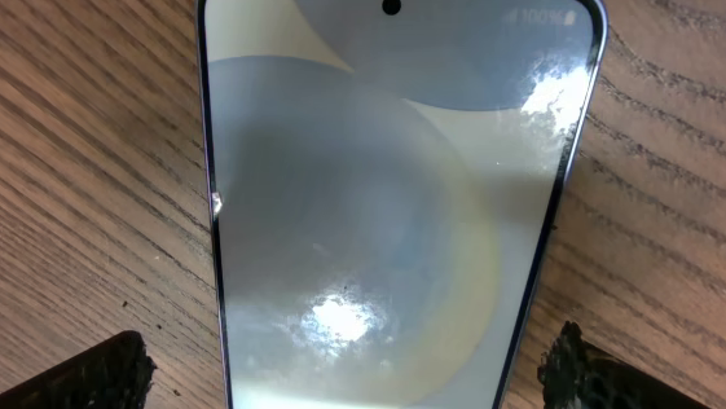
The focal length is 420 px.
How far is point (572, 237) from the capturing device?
9.8cm

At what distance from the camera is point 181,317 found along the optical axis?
120mm

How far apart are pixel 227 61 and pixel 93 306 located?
0.088 meters

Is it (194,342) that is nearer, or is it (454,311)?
(454,311)

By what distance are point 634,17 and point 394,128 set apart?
0.164 ft

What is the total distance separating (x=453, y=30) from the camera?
0.076 m

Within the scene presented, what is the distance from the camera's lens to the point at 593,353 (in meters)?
0.084

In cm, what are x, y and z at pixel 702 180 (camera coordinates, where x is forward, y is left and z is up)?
(9.0, -7.2, 0.5)

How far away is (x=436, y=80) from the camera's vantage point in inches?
3.14

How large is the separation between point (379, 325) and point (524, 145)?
0.175 feet

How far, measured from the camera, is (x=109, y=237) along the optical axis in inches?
4.39

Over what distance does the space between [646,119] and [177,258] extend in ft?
0.379

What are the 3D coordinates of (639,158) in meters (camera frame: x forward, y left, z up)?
(0.090, -0.059, 0.010)

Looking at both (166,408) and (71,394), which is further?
(166,408)

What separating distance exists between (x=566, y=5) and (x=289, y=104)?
5.3 cm

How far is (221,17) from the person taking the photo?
3.13 inches

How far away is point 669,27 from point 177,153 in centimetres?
10.7

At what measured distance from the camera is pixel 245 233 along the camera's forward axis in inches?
3.81

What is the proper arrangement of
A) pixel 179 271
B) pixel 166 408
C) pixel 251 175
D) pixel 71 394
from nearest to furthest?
pixel 71 394 < pixel 251 175 < pixel 179 271 < pixel 166 408

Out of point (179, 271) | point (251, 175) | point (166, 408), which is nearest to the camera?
point (251, 175)

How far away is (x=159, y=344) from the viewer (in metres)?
0.125

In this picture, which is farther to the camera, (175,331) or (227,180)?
(175,331)

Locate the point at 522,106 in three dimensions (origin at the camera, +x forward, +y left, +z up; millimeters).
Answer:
(81, -30, 19)
